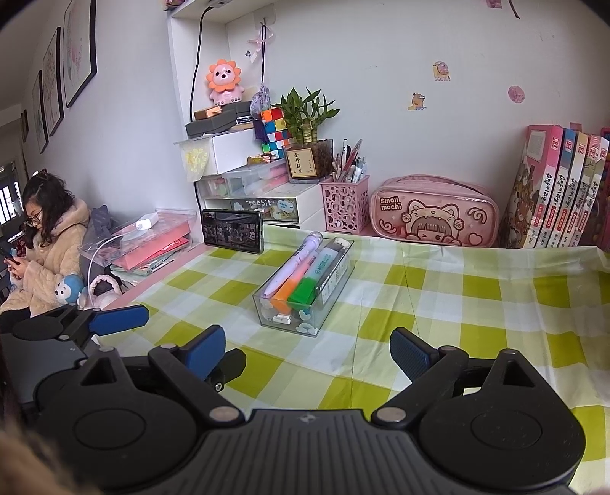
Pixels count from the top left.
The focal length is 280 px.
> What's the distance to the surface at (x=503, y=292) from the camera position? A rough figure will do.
It's 31cm away.
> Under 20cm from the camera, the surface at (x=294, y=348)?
no
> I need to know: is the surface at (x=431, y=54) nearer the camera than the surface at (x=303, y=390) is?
no
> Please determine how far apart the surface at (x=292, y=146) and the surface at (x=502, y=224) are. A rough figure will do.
Close to 43cm.
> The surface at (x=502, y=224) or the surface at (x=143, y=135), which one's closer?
Looks like the surface at (x=502, y=224).
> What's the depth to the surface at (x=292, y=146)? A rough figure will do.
It's 52cm away.
